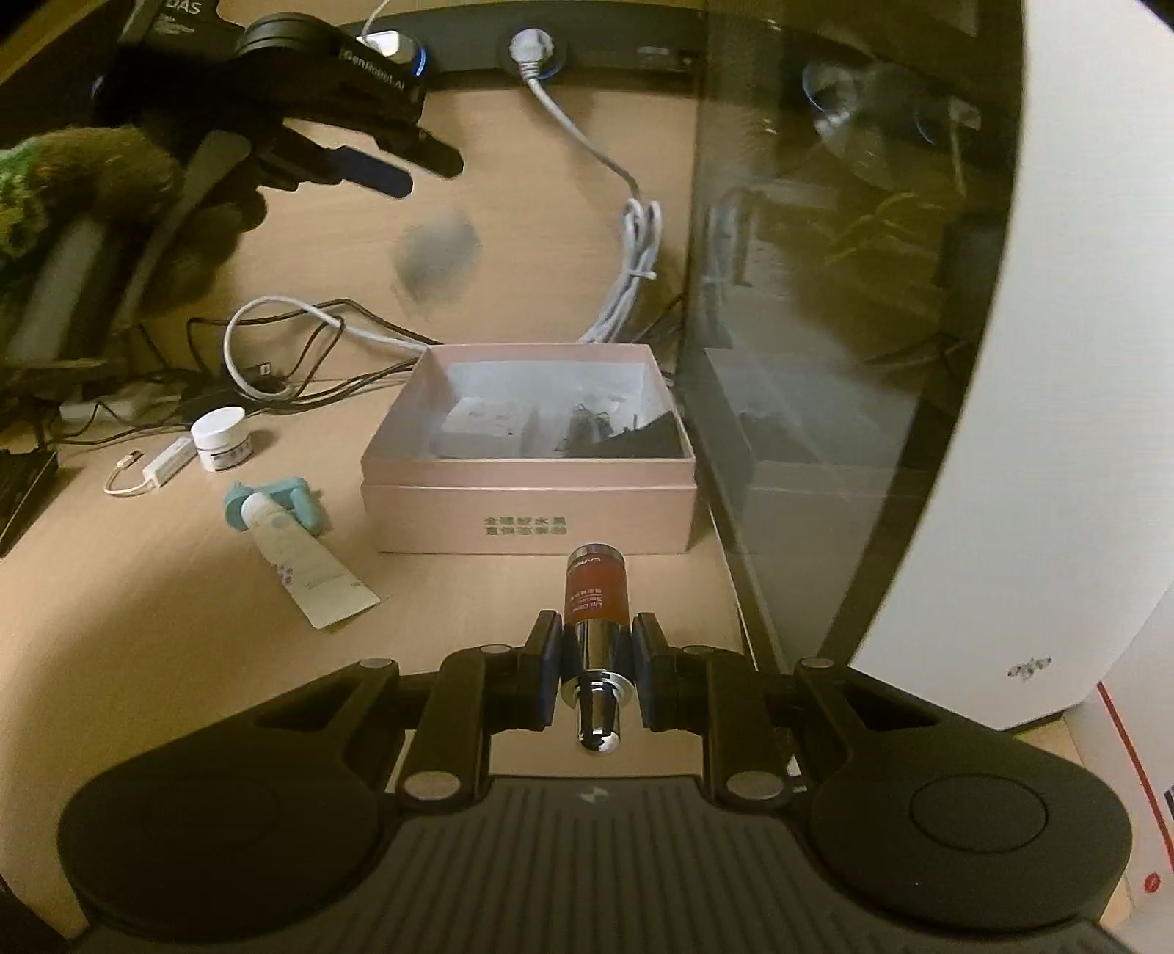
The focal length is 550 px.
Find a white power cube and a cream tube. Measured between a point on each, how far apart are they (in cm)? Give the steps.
White power cube: at (478, 428), depth ≈ 40.5 cm
Cream tube: at (320, 584), depth ≈ 29.3 cm
Offset in the image plane ≈ 12.6 cm
Depth offset = 40.5 - 29.3 = 11.2 cm
Total distance = √(offset in the image plane² + depth offset²) = √(12.6² + 11.2²) = 16.9 cm
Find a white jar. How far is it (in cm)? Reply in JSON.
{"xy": [221, 435], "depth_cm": 38.4}
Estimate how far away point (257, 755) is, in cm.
5.2
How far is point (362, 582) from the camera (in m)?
0.30
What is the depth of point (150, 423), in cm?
45.9
